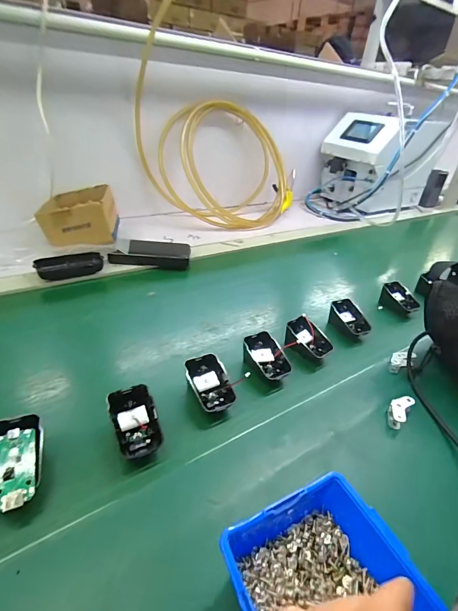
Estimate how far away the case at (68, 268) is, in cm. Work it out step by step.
Edge pixels: (36, 271), (103, 261)
Physical span ~ 12.3 cm
Span in the image = sqrt((103 - 36)**2 + (271 - 261)**2) = 68 px
Focal length ~ 330 px
Depth = focal length * physical span / span in the image = 330 * 12.3 / 68 = 59.7 cm
